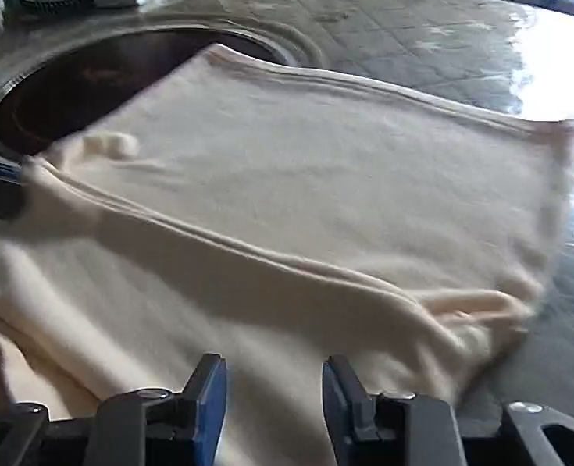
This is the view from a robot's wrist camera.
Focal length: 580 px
1. When you look at this picture and think about how far things are from the camera, which would you say is nearer, pixel column 17, row 270 or pixel column 207, row 112? Use a full sentence.
Between pixel column 17, row 270 and pixel column 207, row 112, the lens is nearest to pixel column 17, row 270.
2. Would you say pixel column 124, row 376 is behind pixel column 383, row 145, depth-wise, from the camera's view? Write 1 for yes and 0 for no.
0
3. Any idea how far pixel column 374, row 158 is from pixel column 33, row 329, in cm? Use a full sentence.
Pixel column 374, row 158 and pixel column 33, row 329 are 20.5 centimeters apart.
4. Between pixel column 17, row 270 and pixel column 328, row 78, how far is it, in cm? Use a full sentence.
Taking depth into account, pixel column 328, row 78 and pixel column 17, row 270 are 26.5 centimeters apart.
5. Pixel column 33, row 329 — depth, in cm? Tell me briefly.
The depth of pixel column 33, row 329 is 20.3 centimeters.
6. I want to know how far pixel column 328, row 78 is from the camera. Measure in cm. Use a full sentence.
The distance from the camera to pixel column 328, row 78 is 41.0 centimeters.
7. What depth would a depth sensor at the camera report for pixel column 374, row 158, in cm? Use a full sentence.
In camera coordinates, pixel column 374, row 158 has a depth of 32.6 centimeters.
